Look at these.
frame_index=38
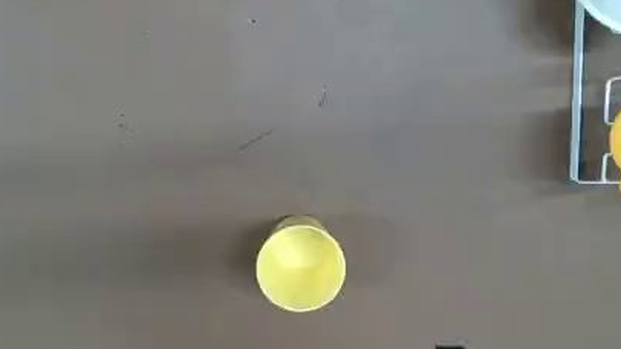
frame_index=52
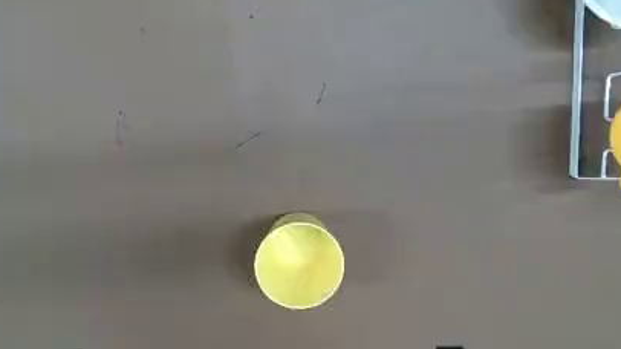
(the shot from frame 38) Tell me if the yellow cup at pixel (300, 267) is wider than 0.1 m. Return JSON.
{"value": false}

